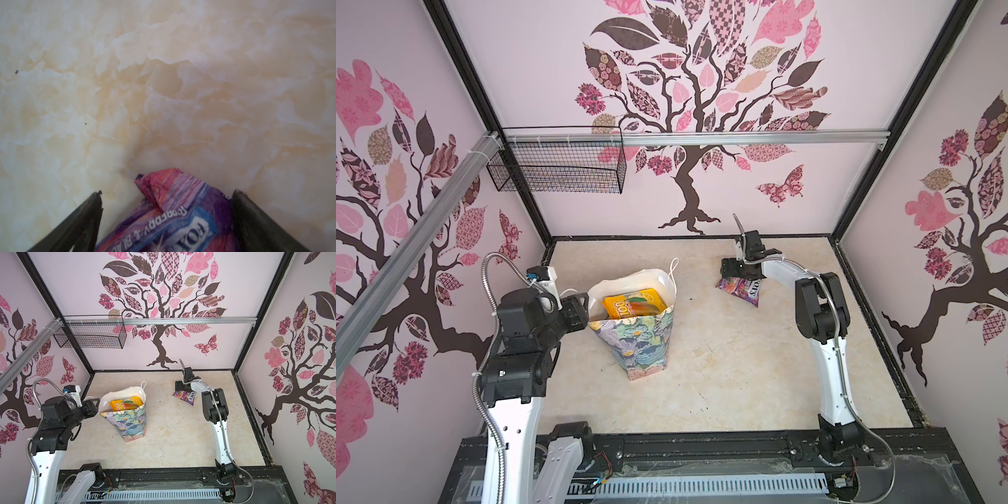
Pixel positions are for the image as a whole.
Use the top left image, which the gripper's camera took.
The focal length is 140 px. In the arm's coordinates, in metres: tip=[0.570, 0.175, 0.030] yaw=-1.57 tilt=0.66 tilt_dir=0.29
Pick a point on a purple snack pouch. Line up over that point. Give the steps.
Purple snack pouch: pixel (179, 217)
Where the gripper would land: (164, 199)
Error right in the picture: about 0.013 m
Error up in the picture: about 0.000 m
Picture right, in the arm's axes = (cos(yaw), sin(yaw)) = (cos(-1.57), sin(-1.57)) = (0.001, -1.000)
Picture up, in the arm's axes = (-sin(yaw), cos(yaw)) = (1.000, 0.001)
Move = error right * picture right + error up * picture up = 0.013 * (0.001, -1.000) + 0.000 * (1.000, 0.001) = (0.000, -0.013) m
New position = tip + move = (0.570, 0.175) + (0.000, -0.013) = (0.570, 0.162) m
Distance to move = sqrt(0.000^2 + (-0.013)^2) = 0.013 m
Lined up before the move (within 0.02 m)? 0.013 < 0.02, so yes
